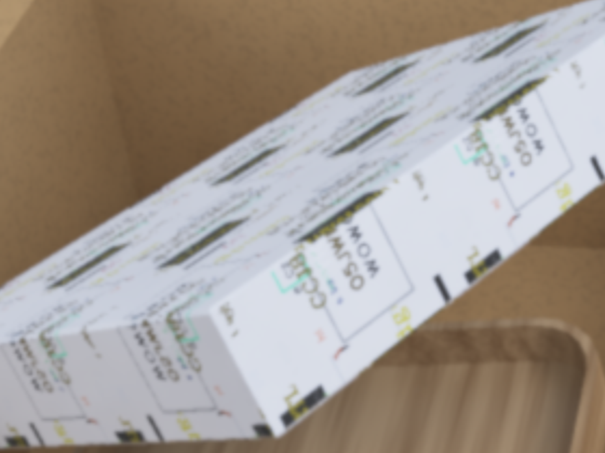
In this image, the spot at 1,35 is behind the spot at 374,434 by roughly 0.105 meters.
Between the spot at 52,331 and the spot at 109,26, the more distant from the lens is the spot at 109,26.
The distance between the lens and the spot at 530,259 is 0.584 meters.
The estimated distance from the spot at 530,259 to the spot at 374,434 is 0.190 meters.
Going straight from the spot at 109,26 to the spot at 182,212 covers 0.163 meters.
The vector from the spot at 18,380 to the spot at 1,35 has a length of 0.156 meters.
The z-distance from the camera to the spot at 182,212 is 0.426 meters.
